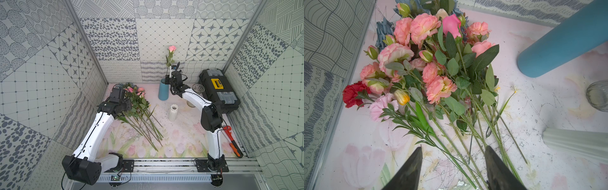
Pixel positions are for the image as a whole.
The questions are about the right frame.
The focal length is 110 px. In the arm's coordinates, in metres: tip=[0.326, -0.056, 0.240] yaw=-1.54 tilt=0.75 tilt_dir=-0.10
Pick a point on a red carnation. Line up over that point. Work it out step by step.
Red carnation: at (351, 95)
Spot straight below the gripper: (445, 133)
Error right in the image ≈ -0.228 m
Error up in the image ≈ 0.085 m
Image right, in the arm's axes = (cos(yaw), sin(yaw)) = (cos(-1.54), sin(-1.54)) = (0.031, -1.000)
Image up, in the arm's axes = (-sin(yaw), cos(yaw)) = (1.000, 0.031)
Move = error right × image right + error up × image up = -0.228 × (0.031, -1.000) + 0.085 × (1.000, 0.031) = (0.078, 0.231) m
New position = tip + move = (0.326, -0.056) + (0.078, 0.231) = (0.404, 0.175) m
Distance to move = √(0.078² + 0.231²) = 0.244 m
Lined up before moving (within 0.02 m)? 0.244 ≥ 0.02, so no
